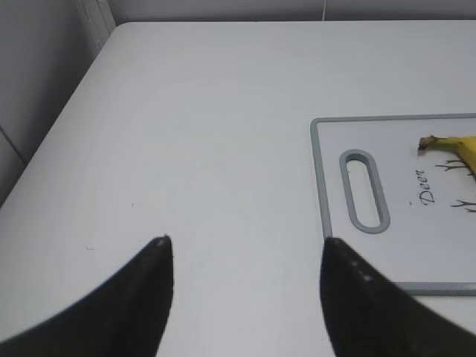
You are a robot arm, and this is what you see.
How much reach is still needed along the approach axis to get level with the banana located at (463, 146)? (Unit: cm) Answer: 29.1 cm forward.
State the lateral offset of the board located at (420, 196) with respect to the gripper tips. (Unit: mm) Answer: Maybe 188 mm right.
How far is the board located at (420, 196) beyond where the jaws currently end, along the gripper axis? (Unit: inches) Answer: Roughly 10.1 in ahead of the tips.
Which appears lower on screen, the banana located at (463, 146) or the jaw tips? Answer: The jaw tips are lower in the photo.
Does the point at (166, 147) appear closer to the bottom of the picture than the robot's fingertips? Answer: No.
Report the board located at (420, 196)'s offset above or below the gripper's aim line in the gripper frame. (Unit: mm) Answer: For the arm to point straight at the board located at (420, 196), its up/down shift in gripper coordinates is 94 mm down.
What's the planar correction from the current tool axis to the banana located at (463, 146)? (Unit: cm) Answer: Move the gripper 24.4 cm right and 5.0 cm down.
